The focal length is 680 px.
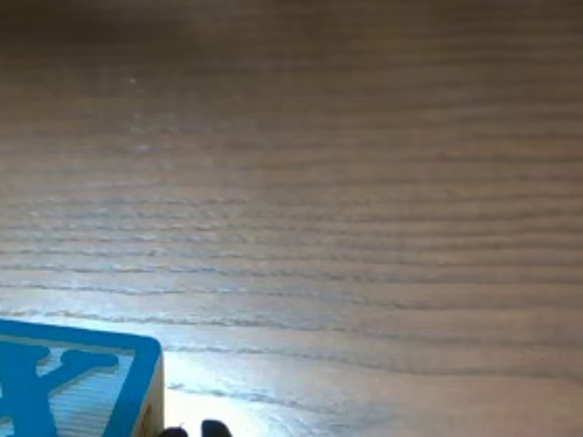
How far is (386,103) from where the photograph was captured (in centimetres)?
20.1

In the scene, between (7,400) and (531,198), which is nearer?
(7,400)

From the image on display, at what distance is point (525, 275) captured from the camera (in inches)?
8.28

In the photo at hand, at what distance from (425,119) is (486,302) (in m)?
0.057

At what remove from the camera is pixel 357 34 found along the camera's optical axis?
19.8 cm

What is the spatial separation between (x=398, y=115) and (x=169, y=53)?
0.068 meters

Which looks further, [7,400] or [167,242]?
[167,242]

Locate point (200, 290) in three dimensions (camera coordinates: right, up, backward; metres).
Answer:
(-0.028, -0.022, -0.203)

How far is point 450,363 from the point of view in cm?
21.2

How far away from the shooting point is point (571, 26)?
20.3 cm

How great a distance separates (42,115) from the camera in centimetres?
19.3

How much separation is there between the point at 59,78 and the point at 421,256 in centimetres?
11.9

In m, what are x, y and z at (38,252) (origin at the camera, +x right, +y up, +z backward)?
(-0.078, -0.010, -0.198)

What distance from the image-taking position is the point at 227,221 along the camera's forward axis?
20.1 cm

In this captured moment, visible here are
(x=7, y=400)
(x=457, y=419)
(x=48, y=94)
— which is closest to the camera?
(x=7, y=400)

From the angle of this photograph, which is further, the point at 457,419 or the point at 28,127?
the point at 457,419

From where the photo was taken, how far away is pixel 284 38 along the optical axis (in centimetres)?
19.7

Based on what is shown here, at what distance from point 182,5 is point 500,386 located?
147mm

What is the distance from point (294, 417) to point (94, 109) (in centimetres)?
11.2

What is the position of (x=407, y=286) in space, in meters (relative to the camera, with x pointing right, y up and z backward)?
(0.033, -0.020, -0.208)

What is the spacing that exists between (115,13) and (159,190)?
0.053 metres

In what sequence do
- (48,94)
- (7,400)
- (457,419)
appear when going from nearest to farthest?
(7,400) → (48,94) → (457,419)

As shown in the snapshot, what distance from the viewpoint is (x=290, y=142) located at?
0.200 meters
